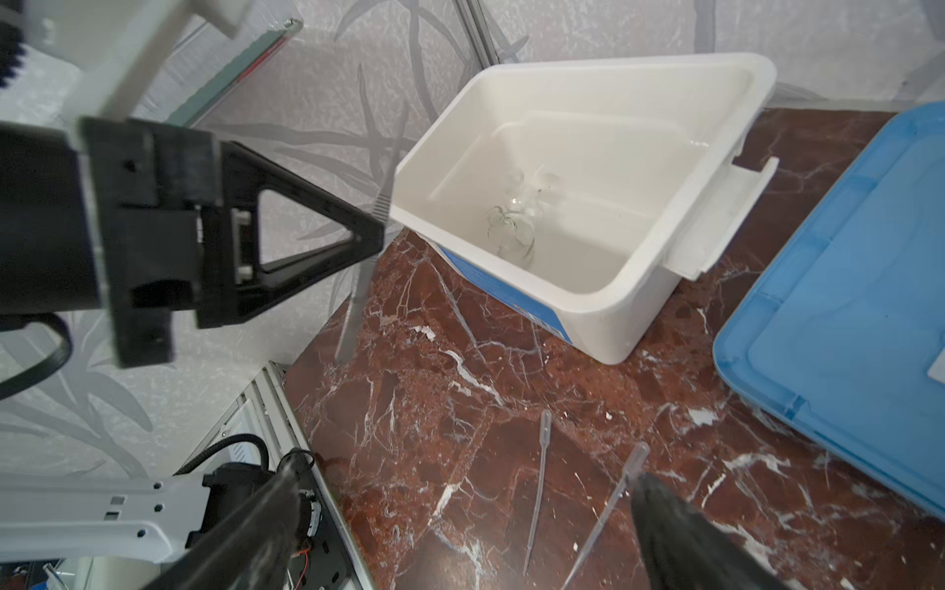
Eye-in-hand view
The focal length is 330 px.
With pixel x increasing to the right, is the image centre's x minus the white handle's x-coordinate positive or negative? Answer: negative
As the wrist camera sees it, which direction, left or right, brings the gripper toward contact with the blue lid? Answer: right
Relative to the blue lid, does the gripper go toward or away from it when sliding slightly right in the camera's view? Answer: toward
